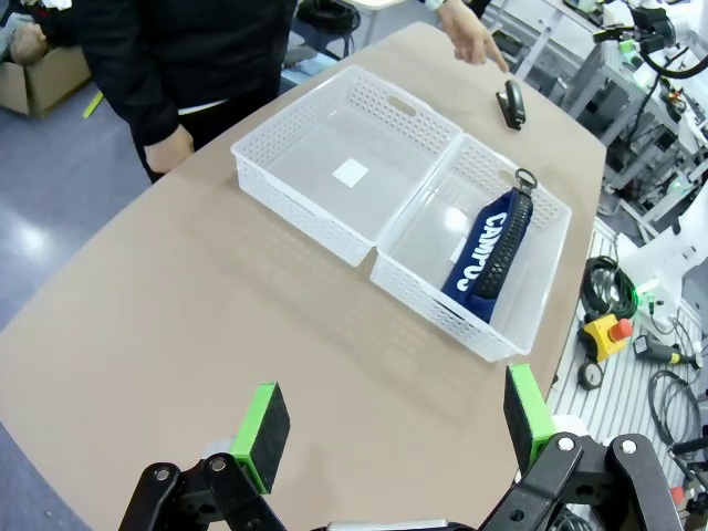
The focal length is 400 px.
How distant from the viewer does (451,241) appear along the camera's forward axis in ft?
1.866

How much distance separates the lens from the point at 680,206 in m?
2.191

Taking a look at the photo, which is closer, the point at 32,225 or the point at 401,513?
the point at 401,513

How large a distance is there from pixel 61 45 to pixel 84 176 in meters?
0.739

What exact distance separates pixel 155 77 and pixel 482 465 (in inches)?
26.92

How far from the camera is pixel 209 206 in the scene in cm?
49.6

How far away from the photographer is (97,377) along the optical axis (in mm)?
361

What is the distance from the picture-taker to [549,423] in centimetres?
9.9

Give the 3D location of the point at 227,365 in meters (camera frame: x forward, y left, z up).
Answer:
(0.410, 0.138, -0.101)

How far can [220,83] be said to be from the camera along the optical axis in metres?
0.599

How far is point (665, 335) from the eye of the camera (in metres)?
0.771

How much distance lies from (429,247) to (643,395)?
0.631 metres

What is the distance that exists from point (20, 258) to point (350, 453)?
1.615 m

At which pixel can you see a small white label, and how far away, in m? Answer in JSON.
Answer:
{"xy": [351, 170], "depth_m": 0.583}

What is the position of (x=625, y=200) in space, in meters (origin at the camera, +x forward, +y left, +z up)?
(2.194, -1.781, 0.468)

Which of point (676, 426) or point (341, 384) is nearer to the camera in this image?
point (341, 384)

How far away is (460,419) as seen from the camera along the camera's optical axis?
1.465 feet

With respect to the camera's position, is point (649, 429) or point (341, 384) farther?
point (649, 429)
